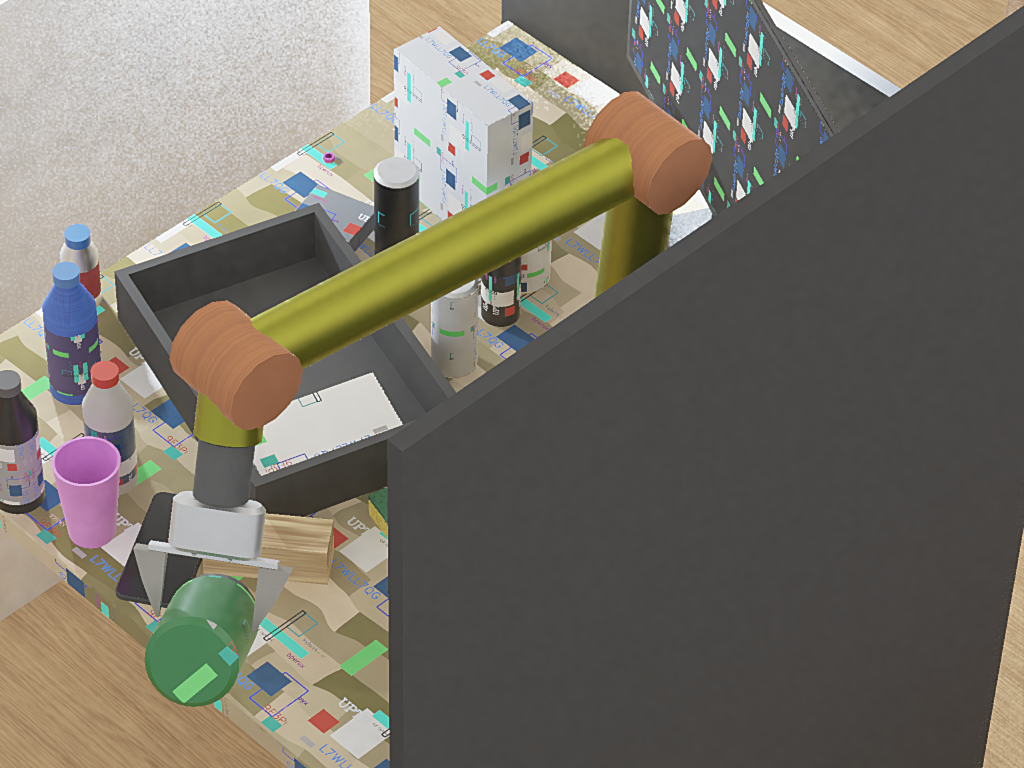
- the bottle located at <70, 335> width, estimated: 0.06m
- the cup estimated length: 0.12m
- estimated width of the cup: 0.06m
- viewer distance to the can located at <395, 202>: 4.28m
